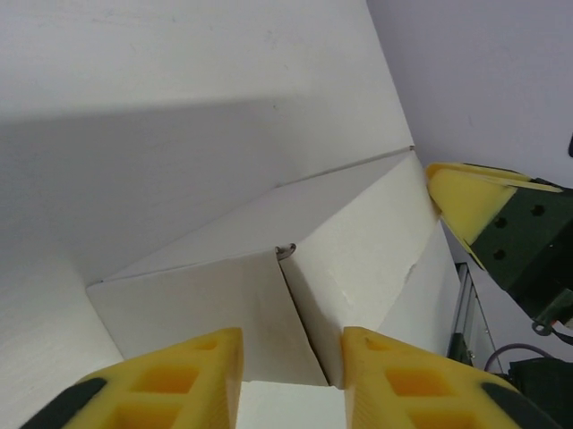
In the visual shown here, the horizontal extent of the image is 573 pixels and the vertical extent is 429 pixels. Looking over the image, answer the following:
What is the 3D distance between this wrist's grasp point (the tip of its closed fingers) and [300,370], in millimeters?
8

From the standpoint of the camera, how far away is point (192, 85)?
21.0 centimetres

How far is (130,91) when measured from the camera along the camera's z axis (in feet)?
0.57

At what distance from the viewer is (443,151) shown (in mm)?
617

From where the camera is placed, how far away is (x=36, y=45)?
144 millimetres

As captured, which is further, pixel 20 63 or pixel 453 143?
pixel 453 143

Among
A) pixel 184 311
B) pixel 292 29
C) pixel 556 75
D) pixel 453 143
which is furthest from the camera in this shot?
pixel 453 143

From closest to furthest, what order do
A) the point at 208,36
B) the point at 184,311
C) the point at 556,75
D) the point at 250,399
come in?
the point at 184,311 < the point at 250,399 < the point at 208,36 < the point at 556,75

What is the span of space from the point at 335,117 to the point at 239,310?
0.977 ft

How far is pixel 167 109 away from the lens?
0.19 meters

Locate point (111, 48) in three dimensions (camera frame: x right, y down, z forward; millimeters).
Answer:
(-85, -82, 171)

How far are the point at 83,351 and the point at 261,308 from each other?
3.37 inches

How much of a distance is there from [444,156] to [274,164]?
469mm

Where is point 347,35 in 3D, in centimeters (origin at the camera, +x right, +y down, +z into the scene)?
(8.1, -22.9, 44.5)

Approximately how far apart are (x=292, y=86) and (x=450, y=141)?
0.41 m

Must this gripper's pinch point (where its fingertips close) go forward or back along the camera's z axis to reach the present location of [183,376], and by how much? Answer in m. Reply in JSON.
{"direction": "back", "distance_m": 0.022}

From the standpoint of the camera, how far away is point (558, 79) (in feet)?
1.68

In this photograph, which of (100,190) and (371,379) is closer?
(371,379)

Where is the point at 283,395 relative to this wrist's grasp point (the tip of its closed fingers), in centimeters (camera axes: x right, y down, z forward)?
(-0.2, 7.5, 11.9)

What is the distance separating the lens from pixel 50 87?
14.4 cm

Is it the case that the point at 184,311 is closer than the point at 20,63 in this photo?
Yes

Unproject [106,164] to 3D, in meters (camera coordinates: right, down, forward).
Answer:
(-0.080, -0.023, 0.156)

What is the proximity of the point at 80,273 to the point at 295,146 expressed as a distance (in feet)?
0.63

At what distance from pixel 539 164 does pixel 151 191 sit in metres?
0.61

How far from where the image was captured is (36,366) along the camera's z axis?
4.74 inches

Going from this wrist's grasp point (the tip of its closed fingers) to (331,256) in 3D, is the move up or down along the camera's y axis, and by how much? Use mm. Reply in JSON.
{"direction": "up", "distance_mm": 23}

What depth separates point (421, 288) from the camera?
451 millimetres
